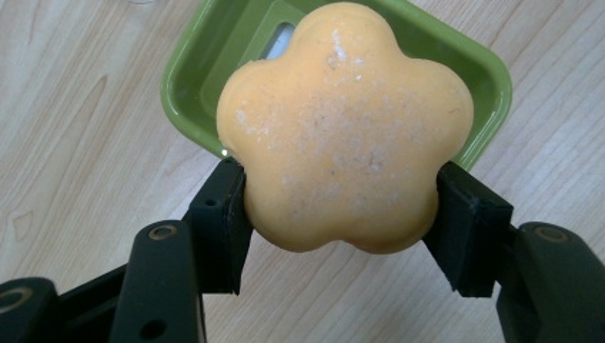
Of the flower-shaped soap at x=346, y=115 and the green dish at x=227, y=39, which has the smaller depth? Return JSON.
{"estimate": "flower-shaped soap"}
